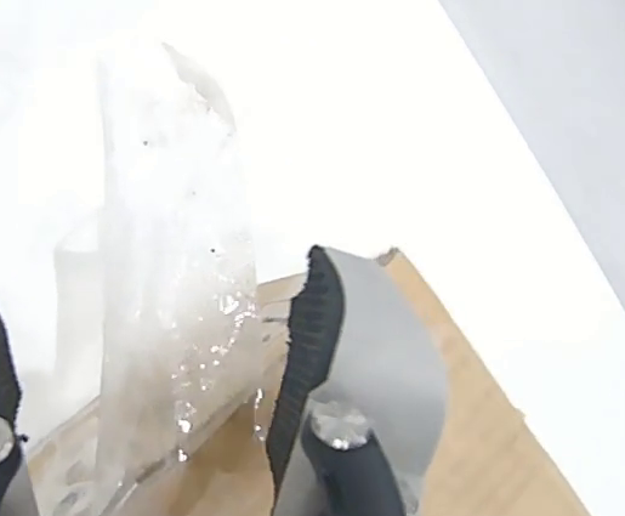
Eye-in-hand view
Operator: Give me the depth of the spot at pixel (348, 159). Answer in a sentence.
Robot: Measured from the camera, the spot at pixel (348, 159) is 0.358 m away.
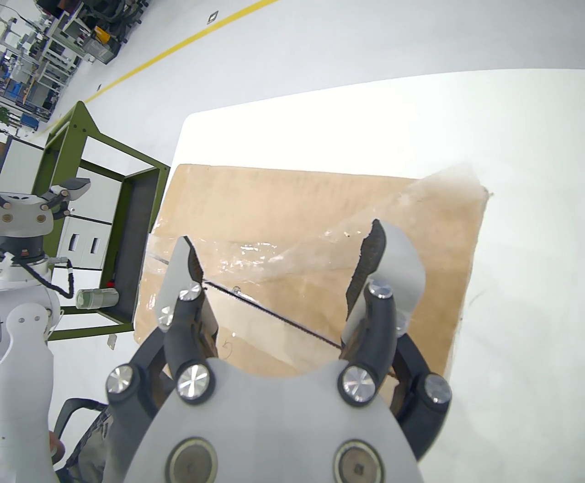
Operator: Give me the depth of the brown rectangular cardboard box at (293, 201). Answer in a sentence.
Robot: Measured from the camera, the brown rectangular cardboard box at (293, 201) is 0.180 m away.
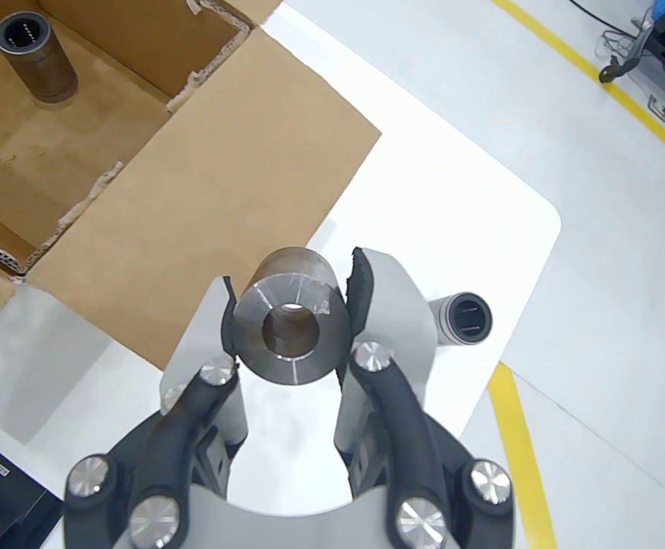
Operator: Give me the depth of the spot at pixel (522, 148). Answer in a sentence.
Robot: Measured from the camera, the spot at pixel (522, 148) is 1.376 m away.
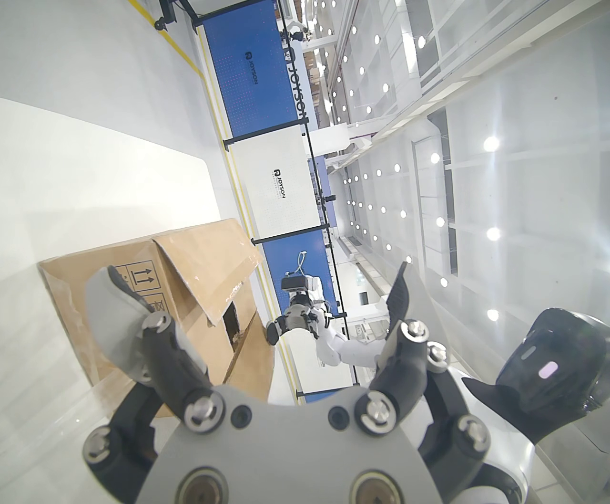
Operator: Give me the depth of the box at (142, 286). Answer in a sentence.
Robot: Measured from the camera, the box at (142, 286) is 0.241 m away.
